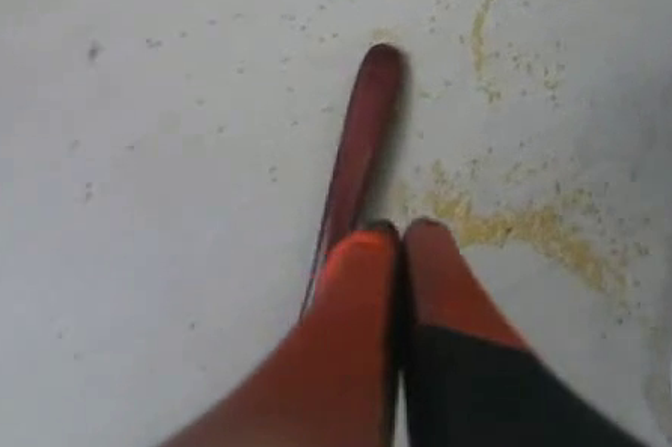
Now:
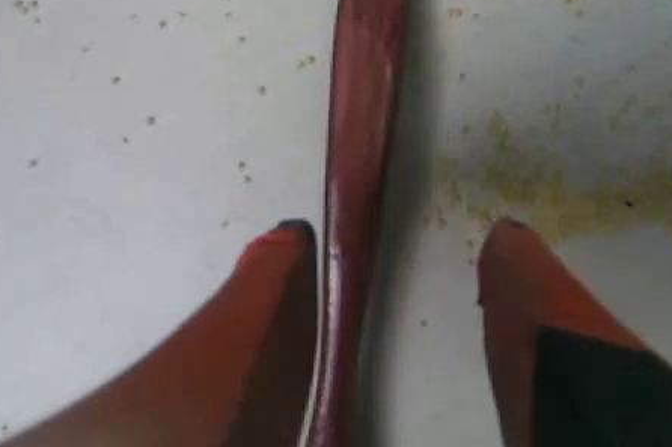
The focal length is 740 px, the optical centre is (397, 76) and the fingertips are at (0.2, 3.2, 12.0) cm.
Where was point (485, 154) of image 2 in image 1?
[427, 184]
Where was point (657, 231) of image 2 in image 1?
[522, 248]
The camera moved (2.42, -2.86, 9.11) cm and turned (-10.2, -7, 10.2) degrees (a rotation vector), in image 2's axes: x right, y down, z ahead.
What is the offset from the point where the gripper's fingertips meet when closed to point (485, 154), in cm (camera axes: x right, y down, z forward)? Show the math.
Same point in image 1: (427, 184)
Lens distortion: small
Corrected for the turn = (427, 184) rotated by (10.2, 7, -10.2) degrees = (525, 37)
Parallax in y = 37 - 154 = -117 px
Pixels from centre = 37 - 76 = -39 px
Depth = (focal length · move down - pixels from centre · move ahead) / parallax = (740 · (-2.86) - (-39) · 9.11) / (-117) = (-2116.4 - (-355.29)) / (-117) = -1761.11 / (-117) = 15.1 cm
Right of the camera = (x - centre x) · depth / focal length = (485 - 397) · 15.1 / 740 = 1.8 cm
Down from the camera = (y - centre y) · depth / focal length = (154 - 76) · 15.1 / 740 = 1.6 cm
Offset = (right, down, depth) - fingertips = (1.8, 1.6, 15.1) - (0.2, 3.2, 12.0) = (1.6, -1.6, 3.1) cm
Between the fingers? no
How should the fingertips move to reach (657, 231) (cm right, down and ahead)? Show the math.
Same point in image 1: (522, 248)
Lens distortion: small
Corrected for the turn = (522, 248) rotated by (10.2, 7, -10.2) degrees = (631, 84)
Parallax in y = 84 - 231 = -147 px
Pixels from centre = 84 - 76 = 8 px
Depth = (focal length · move down - pixels from centre · move ahead) / parallax = (740 · (-2.86) - 8 · 9.11) / (-147) = (-2116.4 - 72.88) / (-147) = -2189.28 / (-147) = 14.9 cm
Right of the camera = (x - centre x) · depth / focal length = (657 - 397) · 14.9 / 740 = 5.2 cm
Down from the camera = (y - centre y) · depth / focal length = (231 - 76) · 14.9 / 740 = 3.1 cm
Offset = (right, down, depth) - fingertips = (5.2, 3.1, 14.9) - (0.2, 3.2, 12.0) = (5.0, -0.1, 2.9) cm
Between the fingers? no
